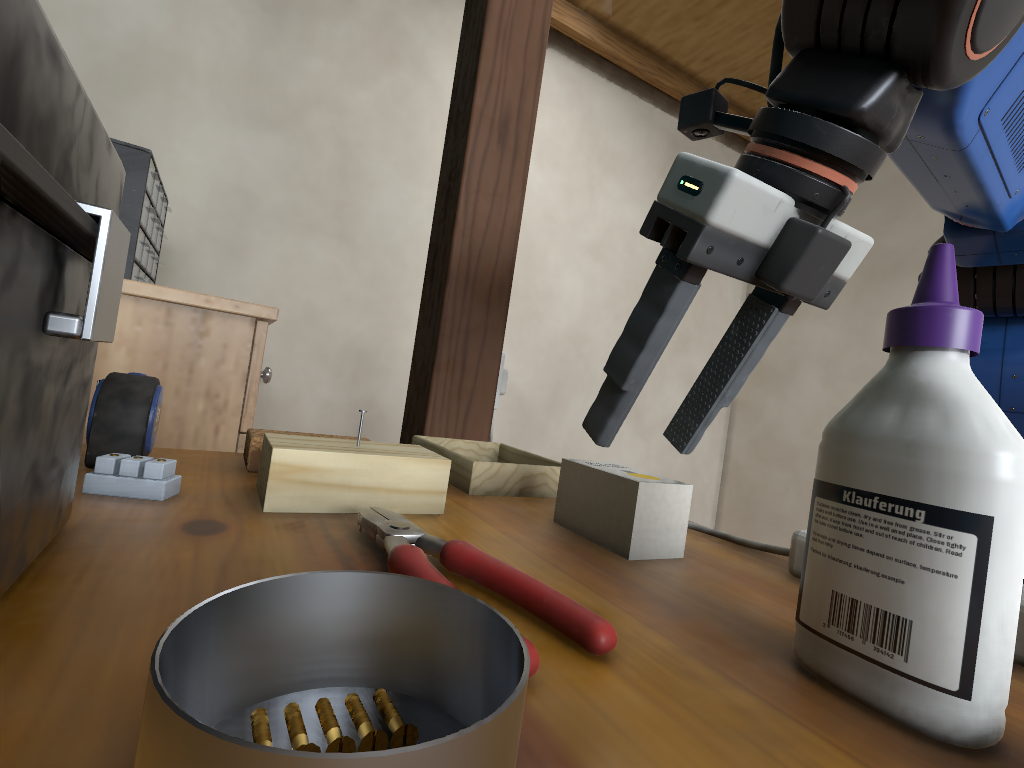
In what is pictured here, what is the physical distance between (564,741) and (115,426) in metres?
0.37

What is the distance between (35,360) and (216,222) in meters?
1.90

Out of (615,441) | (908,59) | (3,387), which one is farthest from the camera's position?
(615,441)

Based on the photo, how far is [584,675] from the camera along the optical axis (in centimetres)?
18.1

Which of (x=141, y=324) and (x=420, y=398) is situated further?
(x=141, y=324)

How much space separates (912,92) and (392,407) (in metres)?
1.99

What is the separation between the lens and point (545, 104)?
2.38 metres

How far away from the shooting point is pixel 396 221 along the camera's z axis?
2.07 metres

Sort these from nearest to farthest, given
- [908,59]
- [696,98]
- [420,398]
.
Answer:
[908,59] → [696,98] → [420,398]

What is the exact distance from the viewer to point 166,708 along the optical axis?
8.5cm

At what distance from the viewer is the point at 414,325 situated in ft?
7.00

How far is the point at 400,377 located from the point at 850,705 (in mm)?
2019

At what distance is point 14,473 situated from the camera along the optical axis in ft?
0.53

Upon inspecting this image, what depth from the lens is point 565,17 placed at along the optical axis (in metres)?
2.19

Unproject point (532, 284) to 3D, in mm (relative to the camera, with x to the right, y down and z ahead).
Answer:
(95, -462, 2401)

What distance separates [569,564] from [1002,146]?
39.0 centimetres

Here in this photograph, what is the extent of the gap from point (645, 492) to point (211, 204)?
1.93m

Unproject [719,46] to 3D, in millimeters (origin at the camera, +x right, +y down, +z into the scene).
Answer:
(936, -1522, 2330)

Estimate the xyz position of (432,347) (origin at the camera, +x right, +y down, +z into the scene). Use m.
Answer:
(-0.107, -0.049, 0.698)

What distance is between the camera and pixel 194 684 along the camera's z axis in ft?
0.40

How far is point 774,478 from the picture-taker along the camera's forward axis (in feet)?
9.30

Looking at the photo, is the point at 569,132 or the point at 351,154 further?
the point at 569,132

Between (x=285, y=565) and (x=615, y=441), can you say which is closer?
(x=285, y=565)
